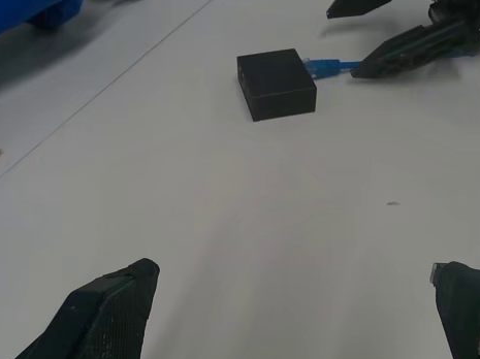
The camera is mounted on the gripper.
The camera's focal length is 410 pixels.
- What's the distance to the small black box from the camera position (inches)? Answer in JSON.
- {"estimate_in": 10.3}
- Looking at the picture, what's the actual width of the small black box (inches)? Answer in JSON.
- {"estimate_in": 1.7}
